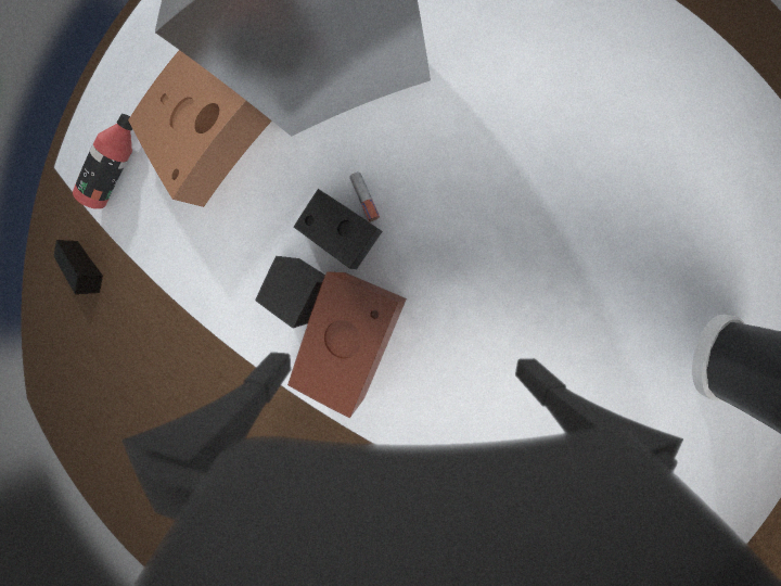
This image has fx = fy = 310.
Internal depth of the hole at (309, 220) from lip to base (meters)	0.004
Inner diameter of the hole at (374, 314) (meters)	0.006
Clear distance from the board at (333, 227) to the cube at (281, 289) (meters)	0.019
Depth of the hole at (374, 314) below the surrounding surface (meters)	0.004
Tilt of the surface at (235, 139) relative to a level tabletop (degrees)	90
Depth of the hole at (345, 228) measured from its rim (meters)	0.005
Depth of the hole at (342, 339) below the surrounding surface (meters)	0.003
